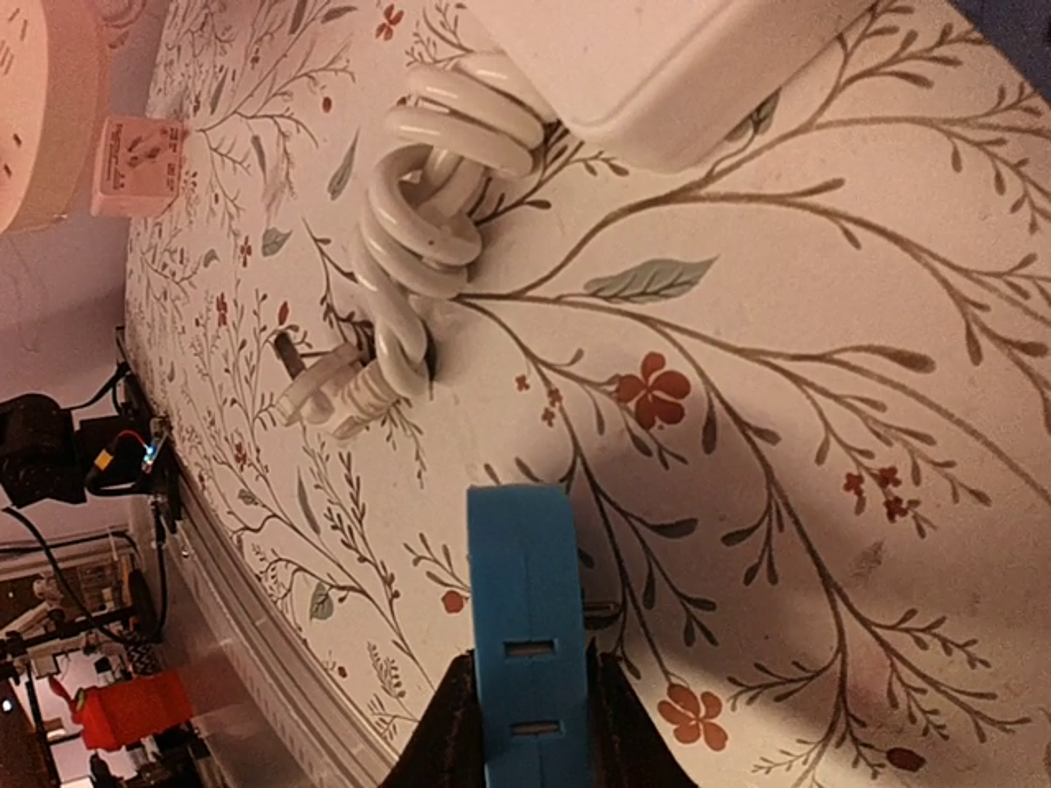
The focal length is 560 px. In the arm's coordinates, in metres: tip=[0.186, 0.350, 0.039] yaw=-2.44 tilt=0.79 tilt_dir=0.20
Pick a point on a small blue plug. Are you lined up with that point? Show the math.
Small blue plug: at (523, 624)
Where the gripper would land, going straight down: (628, 614)
Offset right in the image ≈ 0.009 m, ignoring height (the point only appears left of the landing spot because of the viewpoint)
Offset up in the image ≈ 0.020 m
Image right, in the arm's axes = (cos(yaw), sin(yaw)) = (cos(-2.44), sin(-2.44)) = (-0.764, -0.645)
Image up, in the arm's axes = (-sin(yaw), cos(yaw)) = (0.645, -0.764)
Move = offset right × image right + offset up × image up = 0.009 × (-0.764, -0.645) + 0.020 × (0.645, -0.764) = (0.006, -0.021) m
New position = tip + move = (0.186, 0.350) + (0.006, -0.021) = (0.192, 0.329) m
Distance to move = √(0.006² + (-0.021)²) = 0.022 m
Lined up (within 0.02 m)? 0.022 ≥ 0.02, so no
